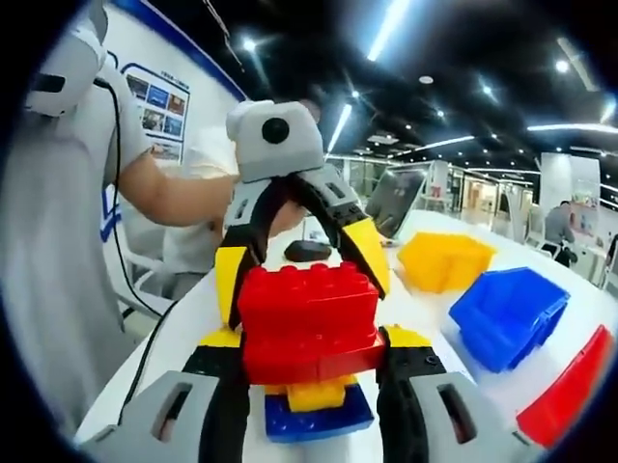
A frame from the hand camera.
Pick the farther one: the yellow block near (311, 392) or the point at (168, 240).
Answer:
The point at (168, 240).
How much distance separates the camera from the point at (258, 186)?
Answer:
~16.6 centimetres.
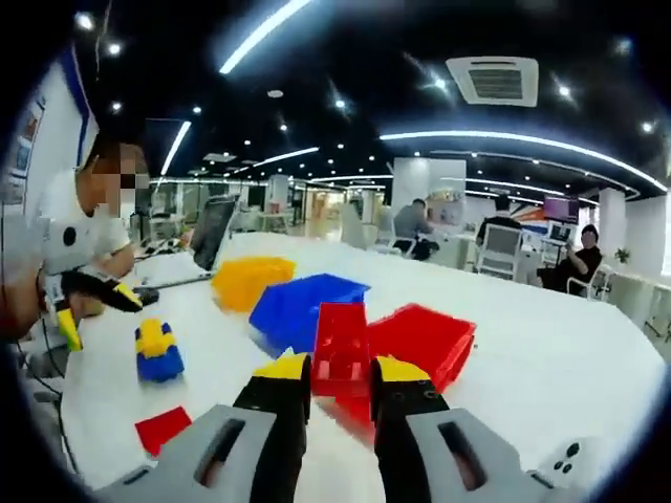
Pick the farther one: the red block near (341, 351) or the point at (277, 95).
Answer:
The point at (277, 95).
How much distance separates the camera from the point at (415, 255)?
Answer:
~277.9 centimetres.
